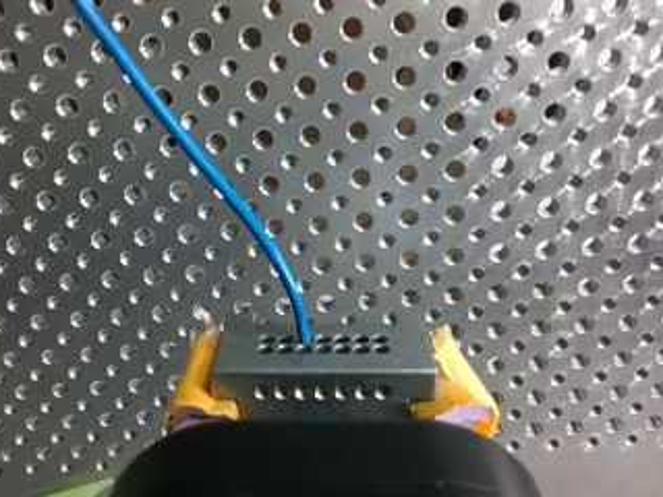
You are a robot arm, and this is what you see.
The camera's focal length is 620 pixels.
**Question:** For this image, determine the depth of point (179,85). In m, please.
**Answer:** 0.258

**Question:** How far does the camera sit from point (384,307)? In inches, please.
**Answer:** 11.8

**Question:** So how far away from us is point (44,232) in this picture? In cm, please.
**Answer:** 28.5

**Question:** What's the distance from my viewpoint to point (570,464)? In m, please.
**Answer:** 0.335

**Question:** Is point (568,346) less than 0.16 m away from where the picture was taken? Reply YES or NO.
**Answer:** NO

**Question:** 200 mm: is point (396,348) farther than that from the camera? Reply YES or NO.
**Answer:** NO

